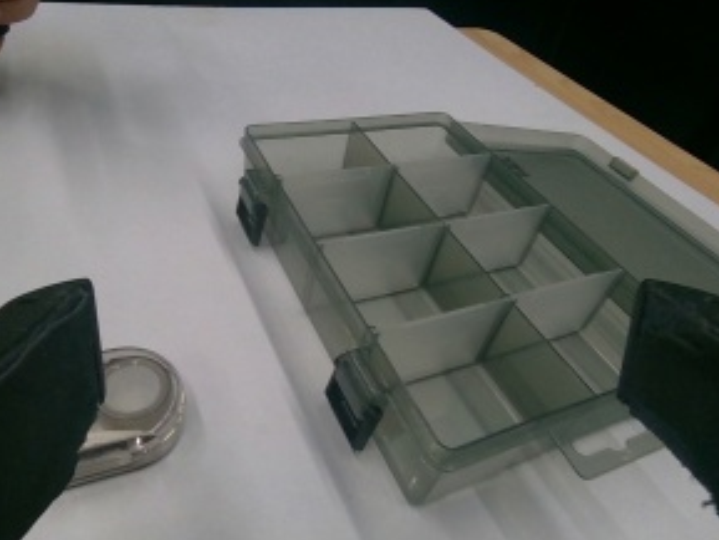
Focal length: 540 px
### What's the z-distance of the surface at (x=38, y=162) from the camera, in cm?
29.0

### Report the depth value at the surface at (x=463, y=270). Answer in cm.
24.0

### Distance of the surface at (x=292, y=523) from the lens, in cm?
17.7

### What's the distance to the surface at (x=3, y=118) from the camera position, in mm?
315

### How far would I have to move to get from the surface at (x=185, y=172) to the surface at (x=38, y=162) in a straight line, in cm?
8.1

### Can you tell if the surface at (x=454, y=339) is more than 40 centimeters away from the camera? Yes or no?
no

